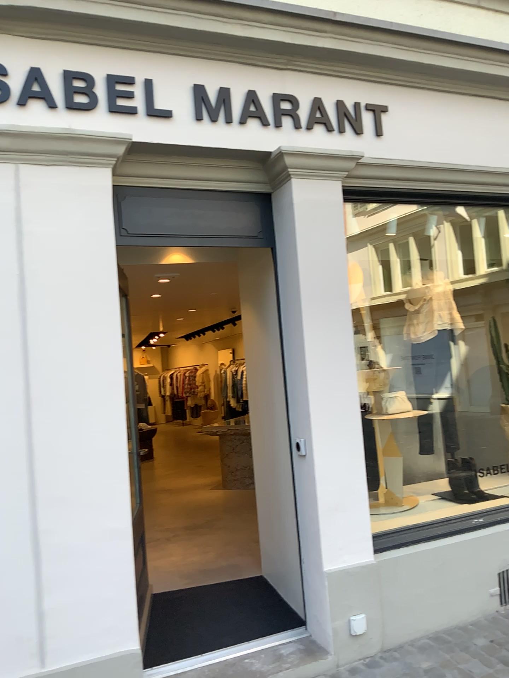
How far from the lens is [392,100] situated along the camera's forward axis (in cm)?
329

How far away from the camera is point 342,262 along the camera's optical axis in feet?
10.3

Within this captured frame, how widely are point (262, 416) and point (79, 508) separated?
4.52 ft

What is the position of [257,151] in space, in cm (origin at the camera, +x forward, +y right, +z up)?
(293, 1, 97)

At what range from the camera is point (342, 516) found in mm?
2963

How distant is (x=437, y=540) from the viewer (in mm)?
3197

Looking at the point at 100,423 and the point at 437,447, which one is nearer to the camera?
the point at 100,423

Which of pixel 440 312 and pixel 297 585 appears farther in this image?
pixel 440 312

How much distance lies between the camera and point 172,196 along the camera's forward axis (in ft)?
9.83

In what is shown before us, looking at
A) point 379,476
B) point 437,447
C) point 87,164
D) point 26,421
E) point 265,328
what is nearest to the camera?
point 26,421

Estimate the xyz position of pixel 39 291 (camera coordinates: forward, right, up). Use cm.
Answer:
(249, -95, 20)

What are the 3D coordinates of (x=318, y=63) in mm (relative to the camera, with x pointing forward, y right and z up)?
(3066, 340, 1487)

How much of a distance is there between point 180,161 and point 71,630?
2.27 m

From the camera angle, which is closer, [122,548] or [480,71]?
[122,548]

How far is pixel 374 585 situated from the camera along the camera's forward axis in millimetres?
2969

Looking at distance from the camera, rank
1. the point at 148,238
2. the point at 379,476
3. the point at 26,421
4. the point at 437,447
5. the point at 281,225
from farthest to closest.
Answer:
1. the point at 437,447
2. the point at 379,476
3. the point at 281,225
4. the point at 148,238
5. the point at 26,421

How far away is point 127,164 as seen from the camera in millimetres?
2854

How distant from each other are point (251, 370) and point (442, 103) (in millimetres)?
2019

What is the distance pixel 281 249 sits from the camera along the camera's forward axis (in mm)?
3186

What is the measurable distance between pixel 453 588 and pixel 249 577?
4.55 ft

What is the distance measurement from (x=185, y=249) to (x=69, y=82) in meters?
1.00

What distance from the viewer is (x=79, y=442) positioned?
8.20 ft

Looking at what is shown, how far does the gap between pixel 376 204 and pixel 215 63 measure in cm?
123
